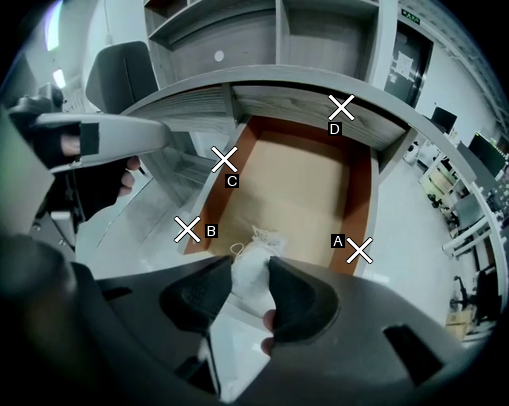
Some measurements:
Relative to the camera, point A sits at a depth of 0.092 meters.
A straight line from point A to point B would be 0.190 meters long.
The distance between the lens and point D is 0.089 meters.
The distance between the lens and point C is 0.146 meters.
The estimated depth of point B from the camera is 0.130 meters.
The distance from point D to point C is 0.148 meters.
